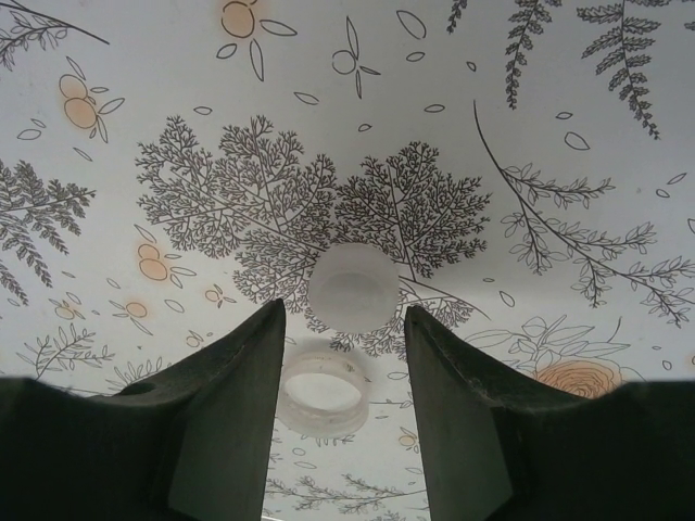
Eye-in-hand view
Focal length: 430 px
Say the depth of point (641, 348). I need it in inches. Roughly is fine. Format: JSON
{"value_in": 6}
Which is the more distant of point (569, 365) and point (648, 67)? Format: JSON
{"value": "point (569, 365)"}
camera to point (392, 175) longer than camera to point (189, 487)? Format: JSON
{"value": true}
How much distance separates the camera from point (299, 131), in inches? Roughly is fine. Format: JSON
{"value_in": 5}
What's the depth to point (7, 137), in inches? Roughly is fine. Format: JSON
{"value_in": 6}
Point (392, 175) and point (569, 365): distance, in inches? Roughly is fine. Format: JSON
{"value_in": 4}
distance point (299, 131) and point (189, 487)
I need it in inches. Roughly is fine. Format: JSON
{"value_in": 4}
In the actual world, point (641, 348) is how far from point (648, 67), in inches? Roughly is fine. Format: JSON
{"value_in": 4}
